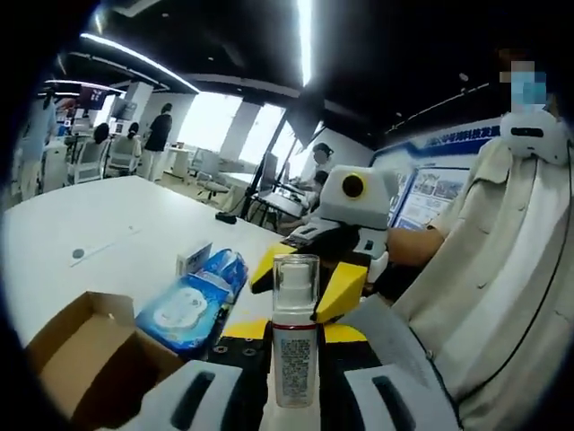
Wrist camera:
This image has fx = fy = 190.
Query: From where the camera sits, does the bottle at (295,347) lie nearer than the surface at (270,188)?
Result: yes
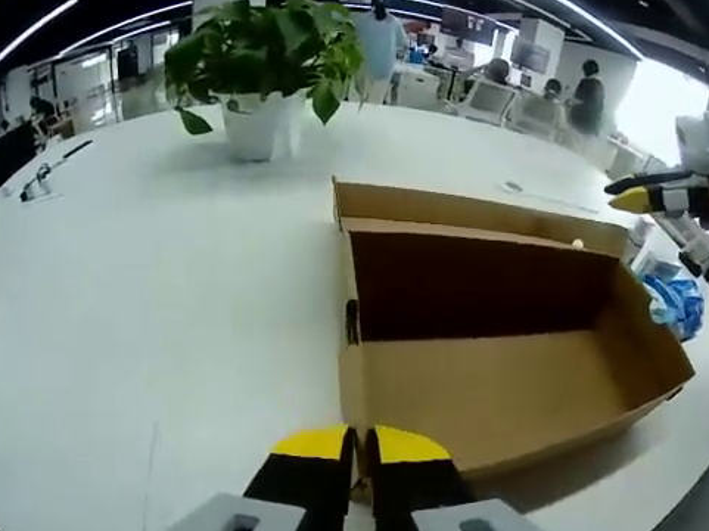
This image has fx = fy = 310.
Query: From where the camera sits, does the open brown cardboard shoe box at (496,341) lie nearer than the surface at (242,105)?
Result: yes
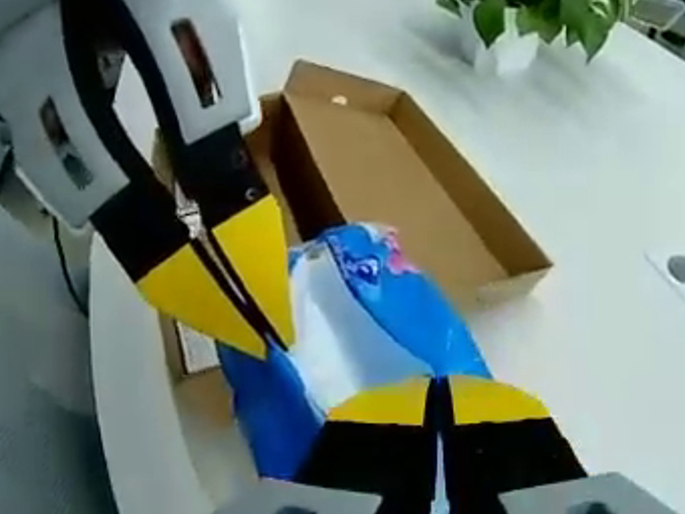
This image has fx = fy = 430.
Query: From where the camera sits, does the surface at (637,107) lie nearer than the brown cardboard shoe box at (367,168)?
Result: no
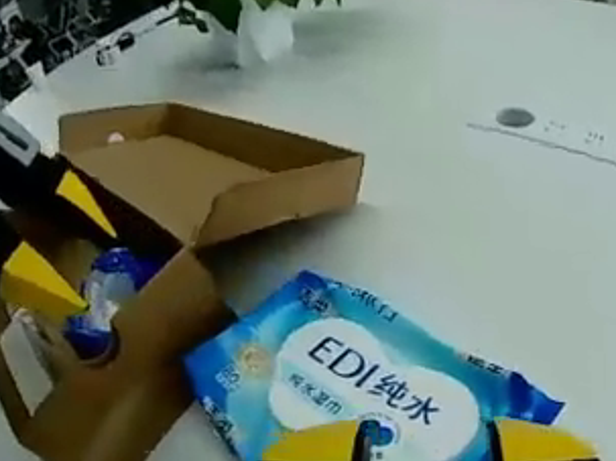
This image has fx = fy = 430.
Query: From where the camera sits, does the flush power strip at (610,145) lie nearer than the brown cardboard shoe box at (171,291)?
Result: no
